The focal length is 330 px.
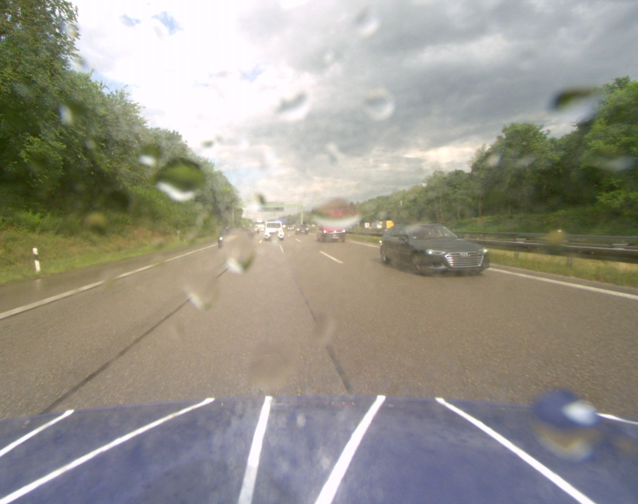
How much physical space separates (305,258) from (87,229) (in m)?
16.1

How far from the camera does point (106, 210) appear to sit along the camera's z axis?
27.4m

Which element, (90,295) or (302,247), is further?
(302,247)

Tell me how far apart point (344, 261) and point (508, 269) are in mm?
5840

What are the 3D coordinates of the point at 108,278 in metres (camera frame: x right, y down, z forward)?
(-7.35, 0.93, 10.59)

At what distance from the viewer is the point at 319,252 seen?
1944 cm

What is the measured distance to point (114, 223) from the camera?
2501cm

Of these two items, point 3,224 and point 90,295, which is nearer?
point 90,295

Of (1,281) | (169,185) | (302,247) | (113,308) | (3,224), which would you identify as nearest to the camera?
(113,308)

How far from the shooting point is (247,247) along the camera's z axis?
24.4 m

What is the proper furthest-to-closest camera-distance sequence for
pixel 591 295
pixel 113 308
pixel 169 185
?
pixel 169 185 > pixel 591 295 > pixel 113 308

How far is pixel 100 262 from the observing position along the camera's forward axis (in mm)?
15628

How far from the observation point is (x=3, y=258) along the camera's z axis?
12.1 meters

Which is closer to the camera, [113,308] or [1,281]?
[113,308]

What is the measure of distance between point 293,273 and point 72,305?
6.50 m

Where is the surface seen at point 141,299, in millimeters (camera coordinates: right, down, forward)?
(-4290, 1126, 7439)

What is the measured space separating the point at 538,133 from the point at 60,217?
211ft

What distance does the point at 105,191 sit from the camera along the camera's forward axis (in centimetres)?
2898

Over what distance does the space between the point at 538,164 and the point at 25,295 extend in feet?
245

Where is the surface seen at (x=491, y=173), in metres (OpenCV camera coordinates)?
(33.49, -15.84, 71.77)

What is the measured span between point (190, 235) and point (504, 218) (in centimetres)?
4879

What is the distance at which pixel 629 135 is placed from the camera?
34.0m

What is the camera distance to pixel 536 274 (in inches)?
410
